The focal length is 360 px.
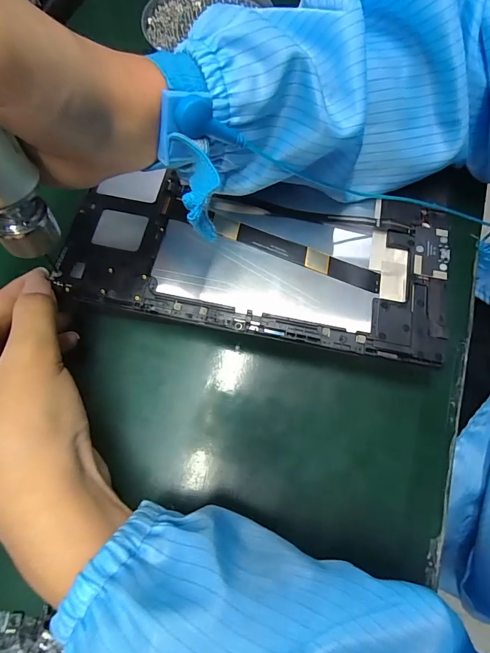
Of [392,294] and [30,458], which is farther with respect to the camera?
[392,294]

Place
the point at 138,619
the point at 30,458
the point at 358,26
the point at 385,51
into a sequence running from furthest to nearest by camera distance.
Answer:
the point at 385,51 → the point at 358,26 → the point at 30,458 → the point at 138,619

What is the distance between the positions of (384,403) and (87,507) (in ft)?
0.574

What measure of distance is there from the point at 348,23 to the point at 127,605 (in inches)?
10.11

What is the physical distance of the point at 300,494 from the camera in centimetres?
21.0

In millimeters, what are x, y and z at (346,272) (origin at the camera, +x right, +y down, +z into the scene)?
(65, -34, 228)

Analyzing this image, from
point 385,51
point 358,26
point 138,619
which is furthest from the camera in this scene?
point 385,51

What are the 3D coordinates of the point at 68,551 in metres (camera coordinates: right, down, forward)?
(-0.066, 0.084, 0.133)

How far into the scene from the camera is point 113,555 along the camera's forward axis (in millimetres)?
133

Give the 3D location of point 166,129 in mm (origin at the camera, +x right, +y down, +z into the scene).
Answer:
(-34, -87, 158)

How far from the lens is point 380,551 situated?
0.659 feet

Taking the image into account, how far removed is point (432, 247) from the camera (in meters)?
0.230

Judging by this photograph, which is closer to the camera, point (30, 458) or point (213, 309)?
point (30, 458)

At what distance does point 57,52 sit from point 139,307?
0.417 ft

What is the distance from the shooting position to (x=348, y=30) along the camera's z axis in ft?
0.558

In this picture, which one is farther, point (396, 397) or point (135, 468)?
point (396, 397)

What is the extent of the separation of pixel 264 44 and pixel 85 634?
242mm

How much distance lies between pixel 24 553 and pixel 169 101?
18.8 centimetres

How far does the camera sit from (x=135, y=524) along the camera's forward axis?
0.149 meters

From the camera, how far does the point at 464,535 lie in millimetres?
342

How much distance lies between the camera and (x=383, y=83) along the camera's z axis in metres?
0.197

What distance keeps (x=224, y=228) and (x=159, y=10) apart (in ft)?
0.809

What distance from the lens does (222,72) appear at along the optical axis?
0.162 m
